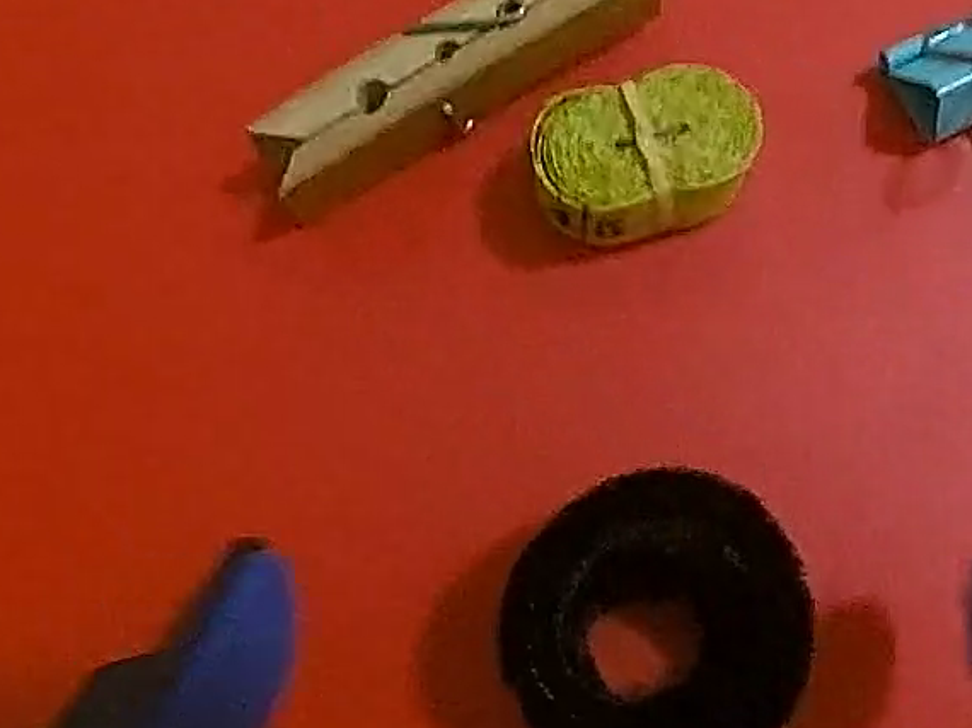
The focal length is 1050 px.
**The arm sets a ruler down so it separates the folded yellow tape from the wooden clothespin. Which side of the ruler is the folded yellow tape on in the image, left or right?**
right

**From the viewpoint of someone looking out from the camera, is the folded yellow tape on their right or left?**
right

